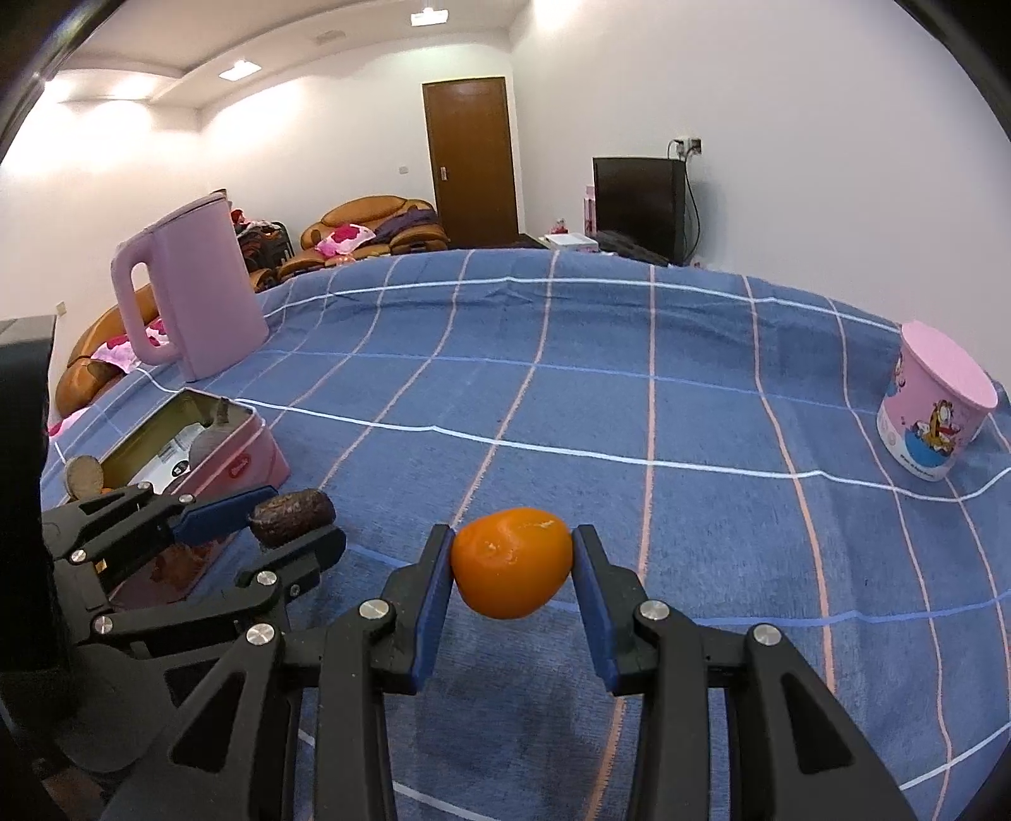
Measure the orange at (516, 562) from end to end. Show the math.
True size ≈ 3.5 cm
Endpoints: (455, 579), (572, 547)
Size in pixels = √((572 − 455)² + (579 − 547)²) = 121 px
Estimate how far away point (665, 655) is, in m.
0.06
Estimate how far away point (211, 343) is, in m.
0.36
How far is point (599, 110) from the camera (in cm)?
165.5
